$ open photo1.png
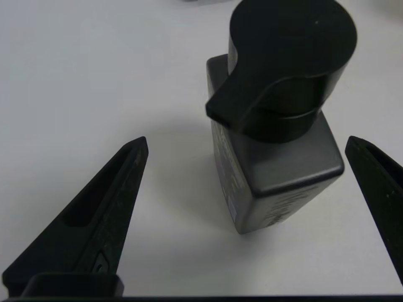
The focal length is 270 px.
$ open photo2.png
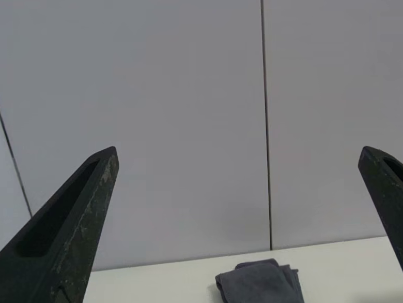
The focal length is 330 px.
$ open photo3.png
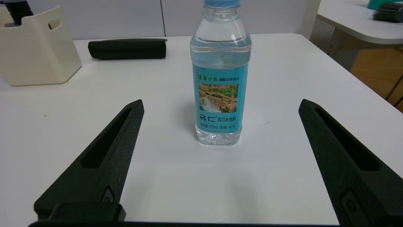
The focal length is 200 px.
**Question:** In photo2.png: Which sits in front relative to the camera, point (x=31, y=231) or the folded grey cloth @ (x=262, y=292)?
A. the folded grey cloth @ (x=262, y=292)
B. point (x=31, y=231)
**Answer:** B. point (x=31, y=231)

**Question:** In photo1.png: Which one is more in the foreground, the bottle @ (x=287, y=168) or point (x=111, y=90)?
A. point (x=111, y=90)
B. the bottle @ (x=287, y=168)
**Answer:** B. the bottle @ (x=287, y=168)

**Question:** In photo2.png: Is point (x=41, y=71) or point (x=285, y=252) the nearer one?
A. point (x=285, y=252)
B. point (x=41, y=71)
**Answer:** B. point (x=41, y=71)

